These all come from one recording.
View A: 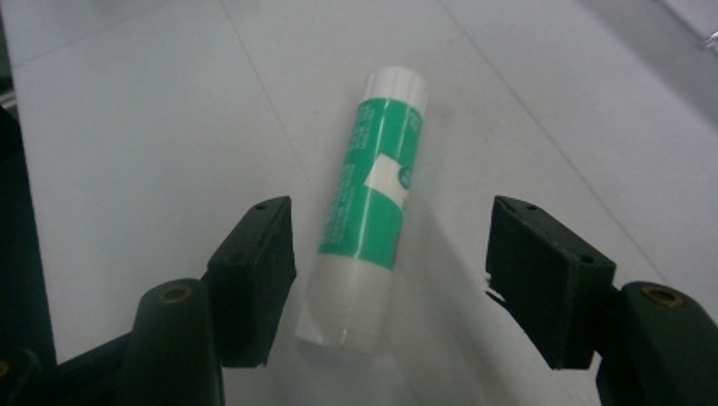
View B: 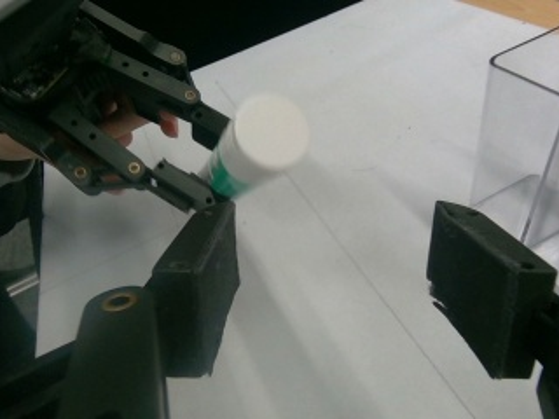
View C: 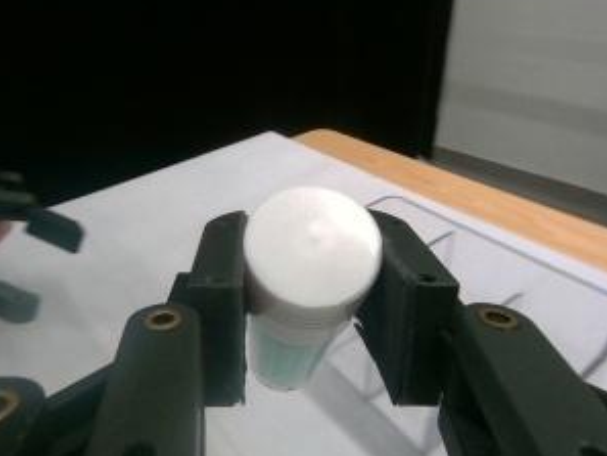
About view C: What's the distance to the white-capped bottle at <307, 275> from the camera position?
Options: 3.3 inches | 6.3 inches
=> 3.3 inches
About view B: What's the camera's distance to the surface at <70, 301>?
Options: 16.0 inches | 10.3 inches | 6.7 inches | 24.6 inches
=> 10.3 inches
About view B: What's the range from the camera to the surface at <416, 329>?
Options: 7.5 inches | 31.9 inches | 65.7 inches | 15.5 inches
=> 7.5 inches
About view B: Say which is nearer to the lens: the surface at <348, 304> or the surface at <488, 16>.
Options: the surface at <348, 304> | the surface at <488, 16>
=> the surface at <348, 304>
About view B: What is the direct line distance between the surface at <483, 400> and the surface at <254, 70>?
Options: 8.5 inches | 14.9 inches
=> 14.9 inches
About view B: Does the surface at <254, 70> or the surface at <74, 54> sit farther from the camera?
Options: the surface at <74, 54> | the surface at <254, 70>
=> the surface at <254, 70>
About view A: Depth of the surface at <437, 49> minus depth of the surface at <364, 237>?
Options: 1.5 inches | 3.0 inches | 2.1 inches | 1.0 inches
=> 2.1 inches
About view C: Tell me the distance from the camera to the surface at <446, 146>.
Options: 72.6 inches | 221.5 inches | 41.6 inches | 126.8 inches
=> 72.6 inches
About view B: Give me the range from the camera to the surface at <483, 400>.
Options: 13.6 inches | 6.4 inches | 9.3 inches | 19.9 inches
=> 6.4 inches
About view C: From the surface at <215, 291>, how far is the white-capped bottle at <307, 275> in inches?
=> 0.8 inches
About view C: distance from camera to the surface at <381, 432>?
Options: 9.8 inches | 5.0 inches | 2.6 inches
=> 9.8 inches
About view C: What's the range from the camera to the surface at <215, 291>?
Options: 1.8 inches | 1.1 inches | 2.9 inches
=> 2.9 inches
